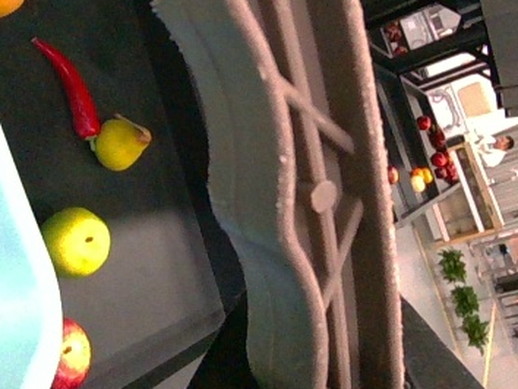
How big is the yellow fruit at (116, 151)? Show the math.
Physical size: about 6.9 cm
Edges: (108, 168), (131, 122)
Size in the image = sqrt((131 - 108)^2 + (168 - 122)^2) = 51 px
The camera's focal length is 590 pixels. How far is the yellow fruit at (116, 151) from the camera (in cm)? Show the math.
Depth = focal length * physical size / size in the image = 590 * 6.9 / 51 = 79.8 cm
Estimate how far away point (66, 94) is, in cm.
77.6
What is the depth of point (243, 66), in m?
0.06
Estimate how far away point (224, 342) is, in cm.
7.3
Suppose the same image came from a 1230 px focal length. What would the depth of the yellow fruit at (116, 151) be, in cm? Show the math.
Depth = focal length * physical size / size in the image = 1230 * 6.9 / 51 = 166.4 cm
